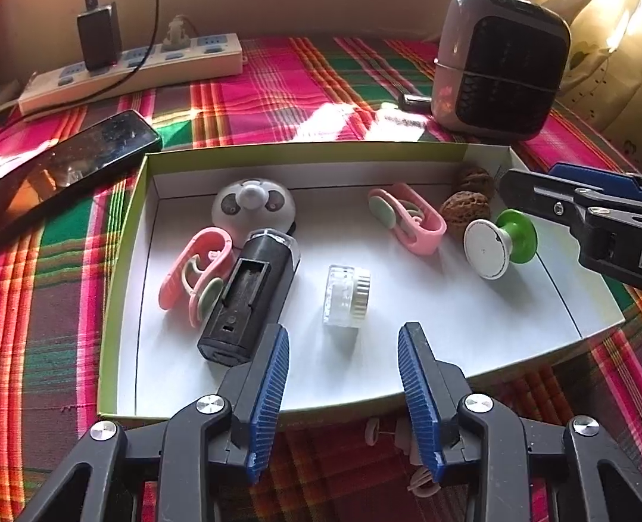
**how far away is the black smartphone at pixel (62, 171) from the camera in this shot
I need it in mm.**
Approx. 211 mm.

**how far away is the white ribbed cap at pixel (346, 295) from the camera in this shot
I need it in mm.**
Approx. 152 mm.

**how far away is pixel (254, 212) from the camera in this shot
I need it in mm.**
Approx. 185 mm.

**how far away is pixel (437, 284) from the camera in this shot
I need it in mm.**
Approx. 190 mm.

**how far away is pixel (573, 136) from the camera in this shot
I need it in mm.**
Approx. 338 mm.

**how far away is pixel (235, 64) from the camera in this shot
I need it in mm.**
Approx. 324 mm.

